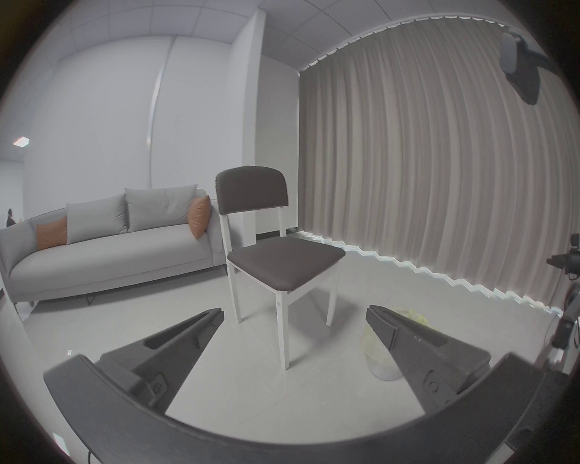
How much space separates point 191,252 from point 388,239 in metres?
1.834

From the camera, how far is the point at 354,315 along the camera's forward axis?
812 mm

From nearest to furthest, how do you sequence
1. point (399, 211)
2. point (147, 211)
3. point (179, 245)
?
point (179, 245), point (147, 211), point (399, 211)

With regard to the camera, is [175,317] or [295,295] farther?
[175,317]

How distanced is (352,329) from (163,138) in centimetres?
230.9

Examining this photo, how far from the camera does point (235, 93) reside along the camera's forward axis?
109.5 cm

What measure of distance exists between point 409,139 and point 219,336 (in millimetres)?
2134

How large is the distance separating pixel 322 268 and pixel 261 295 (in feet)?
2.209

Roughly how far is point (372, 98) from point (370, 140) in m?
0.522

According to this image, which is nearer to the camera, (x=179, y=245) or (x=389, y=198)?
(x=179, y=245)

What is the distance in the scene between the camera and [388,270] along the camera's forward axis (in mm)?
1324

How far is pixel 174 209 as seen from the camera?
1.246 m

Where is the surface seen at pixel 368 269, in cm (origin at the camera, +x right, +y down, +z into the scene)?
(74.2, 34.7, 136.8)

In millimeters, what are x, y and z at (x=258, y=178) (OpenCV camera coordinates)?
(-151, -254, 698)

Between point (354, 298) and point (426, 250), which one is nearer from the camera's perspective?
point (354, 298)

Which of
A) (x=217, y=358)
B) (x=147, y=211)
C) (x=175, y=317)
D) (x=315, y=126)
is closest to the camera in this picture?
(x=217, y=358)

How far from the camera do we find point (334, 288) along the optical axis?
69.3 cm

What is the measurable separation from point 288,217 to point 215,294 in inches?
67.42

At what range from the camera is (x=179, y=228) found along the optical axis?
1.128 metres

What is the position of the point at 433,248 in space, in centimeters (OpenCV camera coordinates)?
(134.1, 14.8, 114.2)

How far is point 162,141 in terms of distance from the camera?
1.218 m

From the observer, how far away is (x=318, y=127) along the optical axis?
196.2cm

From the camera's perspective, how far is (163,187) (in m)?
1.351
